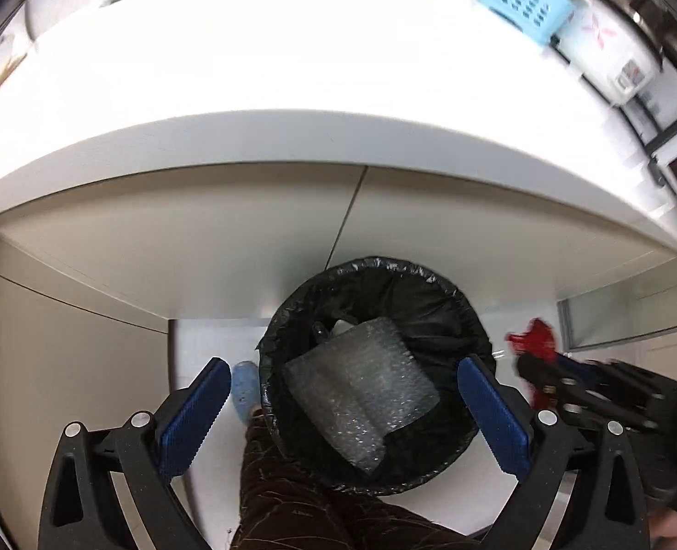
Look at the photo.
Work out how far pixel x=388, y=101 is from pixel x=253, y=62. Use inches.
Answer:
Approx. 2.9 in
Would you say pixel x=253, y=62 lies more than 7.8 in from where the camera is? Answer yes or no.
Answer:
No
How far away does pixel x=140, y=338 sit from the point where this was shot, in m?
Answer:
Approx. 0.558 m
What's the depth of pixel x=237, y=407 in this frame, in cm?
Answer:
Approx. 75.1 cm
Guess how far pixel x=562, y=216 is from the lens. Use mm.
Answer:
Approx. 240 mm
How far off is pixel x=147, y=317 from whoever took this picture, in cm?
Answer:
Approx. 60.7 cm
